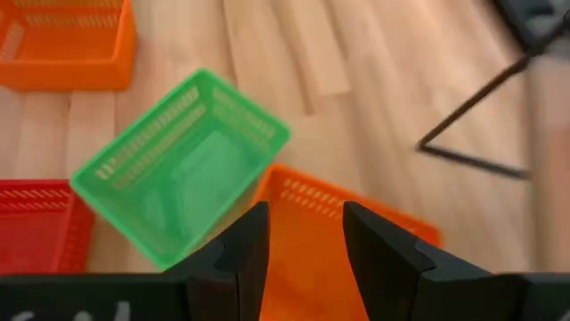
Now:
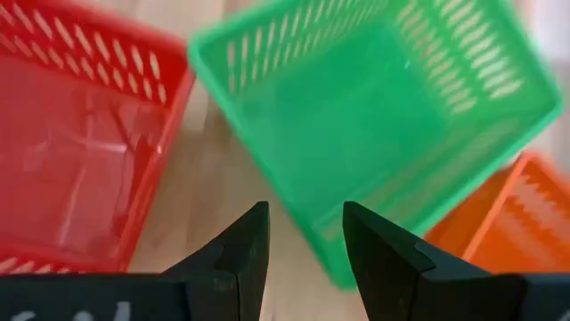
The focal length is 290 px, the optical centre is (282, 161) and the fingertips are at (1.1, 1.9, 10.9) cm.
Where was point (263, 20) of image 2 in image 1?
[110, 154]
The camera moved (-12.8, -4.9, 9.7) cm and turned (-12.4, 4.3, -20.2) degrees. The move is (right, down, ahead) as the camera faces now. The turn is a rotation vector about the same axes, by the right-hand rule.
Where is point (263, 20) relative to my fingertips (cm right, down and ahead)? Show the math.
In image 1: (110, 154)
Lens distortion: small
Corrected for the turn = (110, 154) rotated by (12.4, -4.3, 20.2) degrees = (95, 19)
Parallax in x = 95 - 263 = -168 px
Pixels from centre = 95 - 282 = -187 px
Depth = (focal length * move right - pixels from centre * move ahead) / parallax = (290 * (-12.8) - (-187) * 9.7) / (-168) = (-3712 - (-1813.9)) / (-168) = -1898.1 / (-168) = 11.3 cm
Right of the camera = (x - centre x) * depth / focal length = (263 - 282) * 11.3 / 290 = -0.7 cm
Down from the camera = (y - centre y) * depth / focal length = (20 - 161) * 11.3 / 290 = -5.5 cm
From the fingertips = (right, down, depth) - fingertips = (-0.7, -5.5, 11.3) - (1.1, 1.9, 10.9) = (-1.8, -7.4, 0.4) cm
Is that point where the fingertips would close? no
